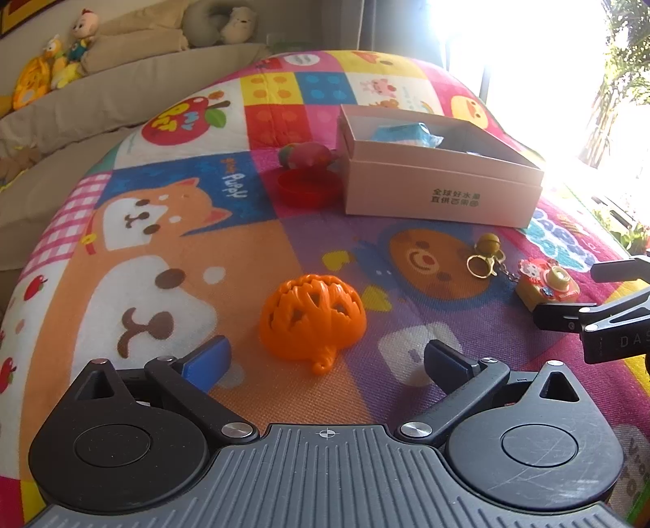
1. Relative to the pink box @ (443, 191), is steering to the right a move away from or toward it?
Toward.
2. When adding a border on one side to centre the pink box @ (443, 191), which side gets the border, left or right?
Right.
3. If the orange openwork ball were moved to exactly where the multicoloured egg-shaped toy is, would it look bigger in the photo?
No.
